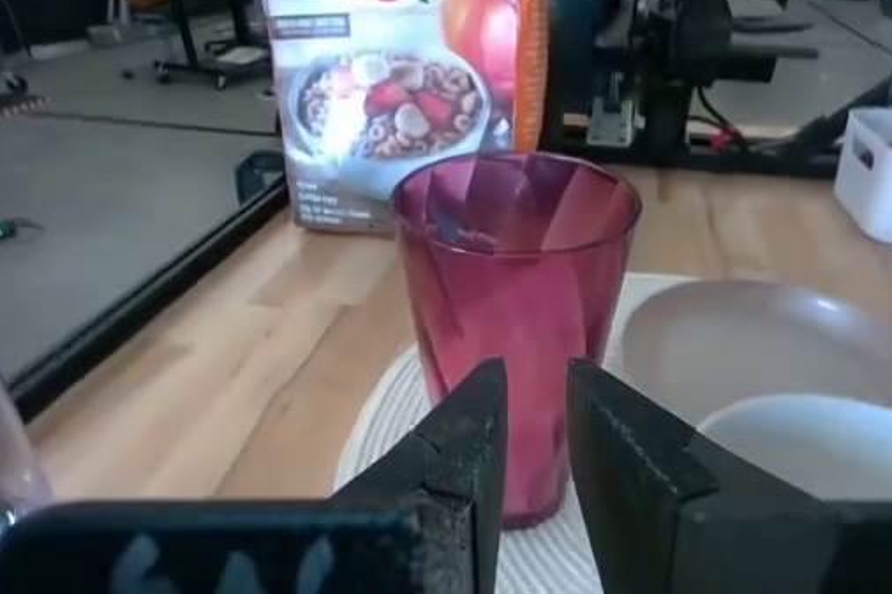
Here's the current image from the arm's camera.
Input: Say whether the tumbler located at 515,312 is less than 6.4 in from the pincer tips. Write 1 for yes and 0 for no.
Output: 1
